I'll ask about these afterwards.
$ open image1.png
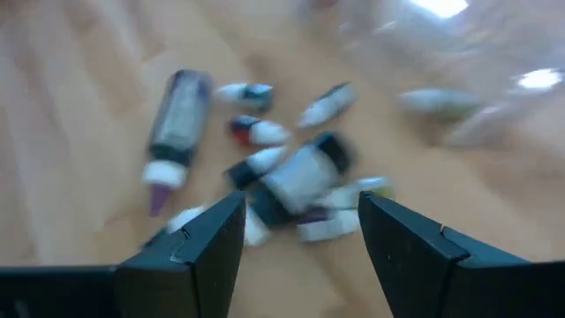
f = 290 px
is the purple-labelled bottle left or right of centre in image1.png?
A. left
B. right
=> A
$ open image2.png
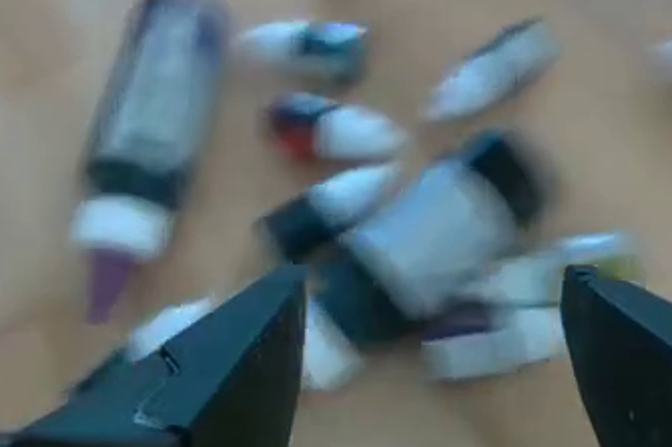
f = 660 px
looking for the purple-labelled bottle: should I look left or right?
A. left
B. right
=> A
